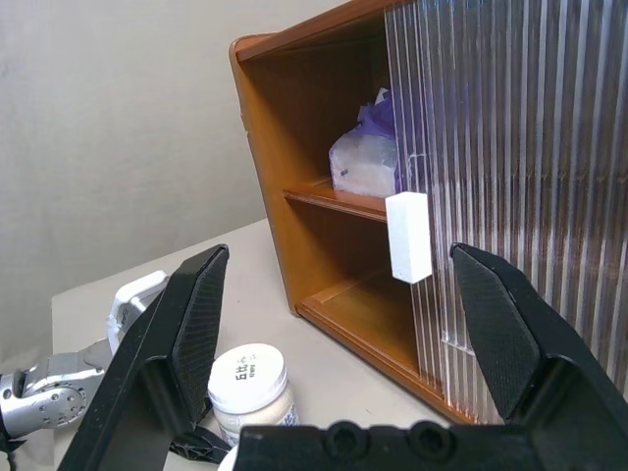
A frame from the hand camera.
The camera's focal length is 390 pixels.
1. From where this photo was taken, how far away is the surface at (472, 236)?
Roughly 22.6 cm from the viewpoint.
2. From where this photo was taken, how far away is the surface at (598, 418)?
Roughly 6.1 cm from the viewpoint.
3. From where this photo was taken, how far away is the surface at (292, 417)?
Roughly 28.8 cm from the viewpoint.
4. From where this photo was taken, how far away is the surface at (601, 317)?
Roughly 18.4 cm from the viewpoint.
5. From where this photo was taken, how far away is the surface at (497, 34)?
Roughly 17.7 cm from the viewpoint.
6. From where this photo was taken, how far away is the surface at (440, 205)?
Roughly 23.8 cm from the viewpoint.
